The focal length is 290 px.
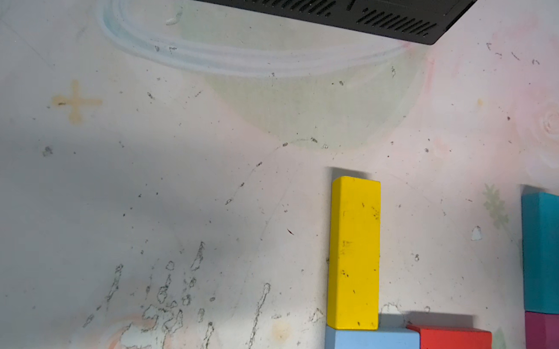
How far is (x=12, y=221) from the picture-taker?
0.502ft

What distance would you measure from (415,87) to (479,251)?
13.1 centimetres

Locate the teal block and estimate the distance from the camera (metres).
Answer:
(545,252), 0.210 metres

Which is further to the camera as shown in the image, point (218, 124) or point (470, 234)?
point (470, 234)

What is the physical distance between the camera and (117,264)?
6.21 inches

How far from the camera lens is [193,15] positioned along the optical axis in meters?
0.203

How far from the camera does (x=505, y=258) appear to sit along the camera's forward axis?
0.218m

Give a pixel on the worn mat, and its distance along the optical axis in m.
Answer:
(67,217), 0.159 m

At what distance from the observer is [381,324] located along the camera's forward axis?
0.594 feet

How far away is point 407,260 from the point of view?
197mm

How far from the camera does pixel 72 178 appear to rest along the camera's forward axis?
16.4 centimetres

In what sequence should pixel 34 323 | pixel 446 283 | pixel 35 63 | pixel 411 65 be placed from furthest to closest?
pixel 411 65 → pixel 446 283 → pixel 35 63 → pixel 34 323

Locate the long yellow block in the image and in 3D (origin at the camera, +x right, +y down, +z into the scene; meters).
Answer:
[353, 252], at (0.047, 0.047, 0.174)

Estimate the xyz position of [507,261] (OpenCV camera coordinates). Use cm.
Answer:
(18.5, 6.6, 21.8)

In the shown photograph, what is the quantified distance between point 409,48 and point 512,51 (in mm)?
111

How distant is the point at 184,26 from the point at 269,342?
0.192m

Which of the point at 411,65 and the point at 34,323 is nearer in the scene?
the point at 34,323

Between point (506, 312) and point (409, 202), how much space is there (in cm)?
11.6

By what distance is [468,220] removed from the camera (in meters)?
0.217

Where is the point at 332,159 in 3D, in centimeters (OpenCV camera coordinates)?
(3.7, -0.8, 20.1)
